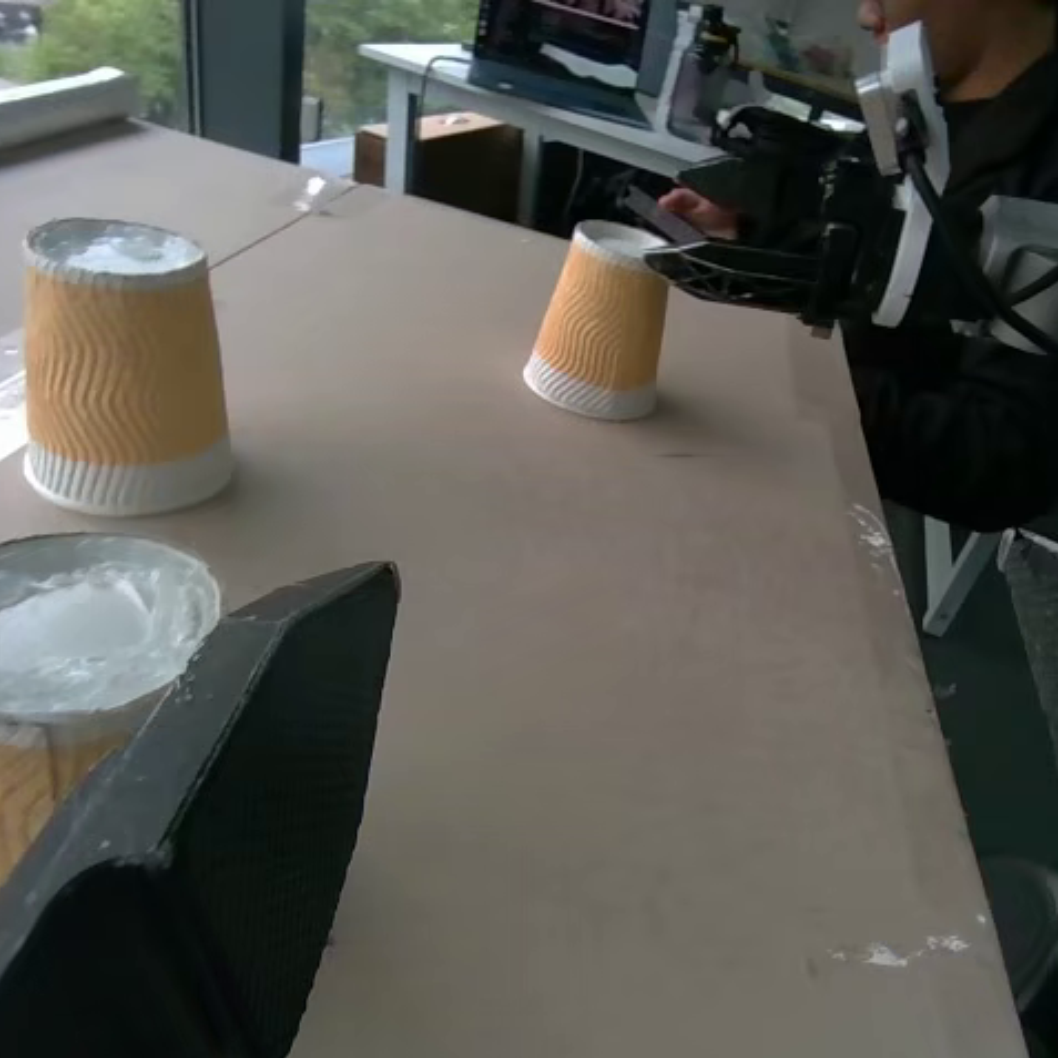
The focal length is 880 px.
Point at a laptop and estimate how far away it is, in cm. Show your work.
Pixel: (560, 54)
Opposite edges: (473, 64), (639, 64)
Size in pixels = 639 - 473 = 166 px
Actual size ≈ 26.7 cm
Distance = focal length × actual size / size in pixels = 880 × 26.7 / 166 = 141.5 cm
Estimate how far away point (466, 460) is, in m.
0.390
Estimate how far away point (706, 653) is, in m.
0.323
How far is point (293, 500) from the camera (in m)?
0.333
